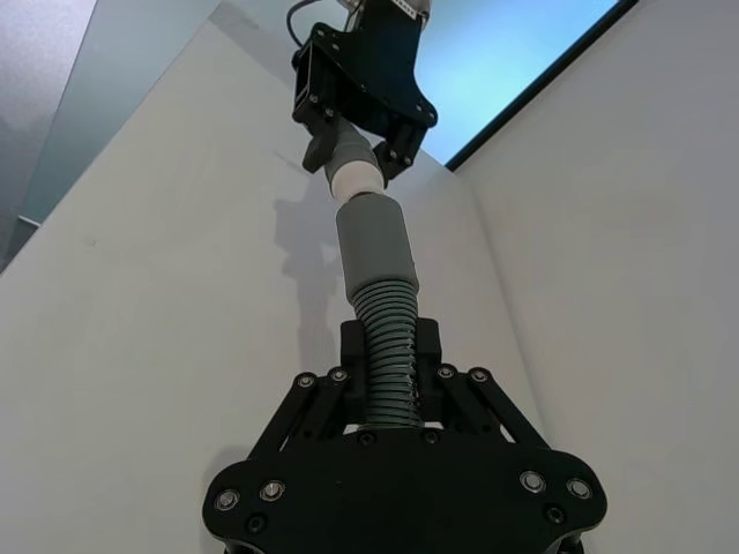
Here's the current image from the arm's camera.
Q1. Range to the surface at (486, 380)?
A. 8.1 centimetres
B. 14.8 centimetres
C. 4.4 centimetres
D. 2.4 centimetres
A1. B.

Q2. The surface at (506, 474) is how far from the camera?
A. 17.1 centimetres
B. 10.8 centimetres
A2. B.

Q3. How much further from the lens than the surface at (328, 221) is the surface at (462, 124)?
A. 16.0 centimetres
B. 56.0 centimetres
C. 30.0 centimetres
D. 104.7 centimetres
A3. B.

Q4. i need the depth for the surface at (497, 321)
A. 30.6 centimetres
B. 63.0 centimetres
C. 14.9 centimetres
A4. B.

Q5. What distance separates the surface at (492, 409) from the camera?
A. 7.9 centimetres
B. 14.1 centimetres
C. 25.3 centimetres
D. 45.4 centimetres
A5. B.

